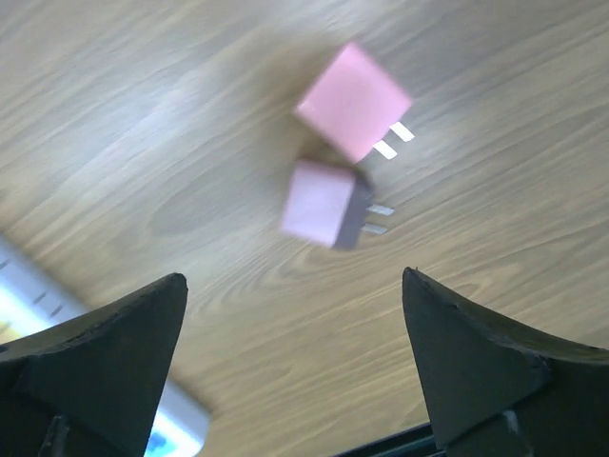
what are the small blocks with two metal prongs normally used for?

They look like plug-in power adapters, normally used to charge or power devices from a wall outlet.

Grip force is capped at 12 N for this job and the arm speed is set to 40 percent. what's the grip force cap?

12 N

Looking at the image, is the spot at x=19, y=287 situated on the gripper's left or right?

Left.

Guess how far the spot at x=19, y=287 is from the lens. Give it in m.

0.227 metres.

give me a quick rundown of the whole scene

A camera looks down at a wood-grain surface with two small pinkish cube-shaped plugs near the middle, each with two prongs. A long pale object with bright, colourful patches is partly in view at the lower left. Two dark gripper fingers show at the bottom corners.

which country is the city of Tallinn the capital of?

Tallinn is the capital of Estonia.

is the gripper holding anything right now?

No, nothing

